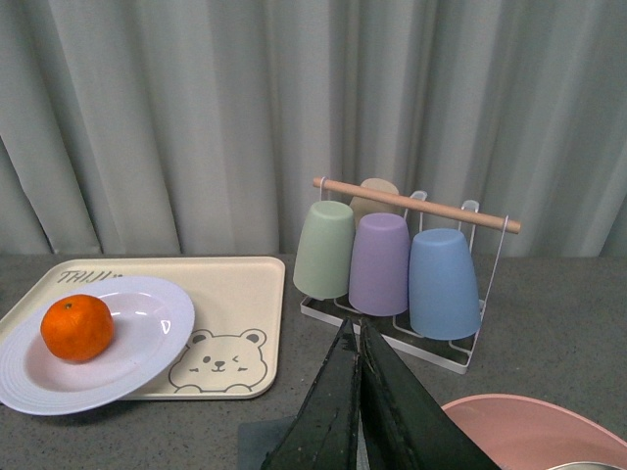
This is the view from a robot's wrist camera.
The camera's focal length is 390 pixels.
**Question:** How far must I translate sideways so my jaws align with the orange seen at (76, 325)?
[A] right by 27.7 cm
[B] left by 27.7 cm
**Answer:** [B] left by 27.7 cm

**Question:** how far till the fingertips are even with the orange seen at (76, 325)
[A] 106.4 cm
[B] 65.9 cm
[C] 25.3 cm
[D] 40.8 cm
**Answer:** [C] 25.3 cm

